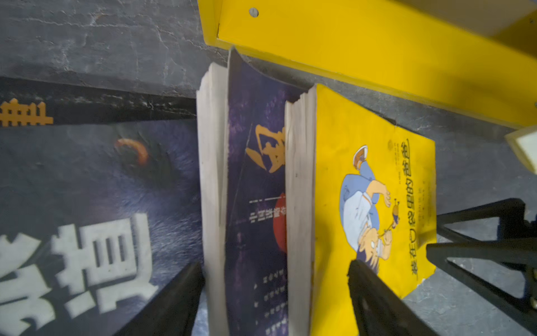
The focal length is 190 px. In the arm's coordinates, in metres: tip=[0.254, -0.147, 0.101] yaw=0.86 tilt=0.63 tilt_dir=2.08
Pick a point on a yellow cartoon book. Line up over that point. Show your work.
Yellow cartoon book: pixel (363, 180)
Spot straight below the gripper: (268, 272)
Error right in the image ≈ 0.071 m
Error up in the image ≈ 0.046 m
Image right, in the arm's axes = (cos(yaw), sin(yaw)) = (cos(0.86), sin(0.86)) = (0.652, 0.758)
Image up, in the arm's axes = (-sin(yaw), cos(yaw)) = (-0.758, 0.652)
Move = error right × image right + error up × image up = 0.071 × (0.652, 0.758) + 0.046 × (-0.758, 0.652) = (0.011, 0.084) m
Target = tip + move = (0.254, -0.147) + (0.011, 0.084) = (0.265, -0.063) m
Length of the move = √(0.011² + 0.084²) = 0.085 m
Already lined up (within 0.02 m)? 0.085 ≥ 0.02, so no
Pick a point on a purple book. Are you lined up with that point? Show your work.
Purple book: pixel (255, 203)
Spot straight below the gripper: (268, 272)
Error right in the image ≈ -0.007 m
Error up in the image ≈ 0.033 m
Image right, in the arm's axes = (cos(yaw), sin(yaw)) = (cos(0.86), sin(0.86)) = (0.652, 0.758)
Image up, in the arm's axes = (-sin(yaw), cos(yaw)) = (-0.758, 0.652)
Move = error right × image right + error up × image up = -0.007 × (0.652, 0.758) + 0.033 × (-0.758, 0.652) = (-0.030, 0.016) m
Target = tip + move = (0.254, -0.147) + (-0.030, 0.016) = (0.224, -0.131) m
Length of the move = √((-0.030)² + 0.016²) = 0.034 m
Lined up (within 0.02 m)? 0.034 ≥ 0.02, so no
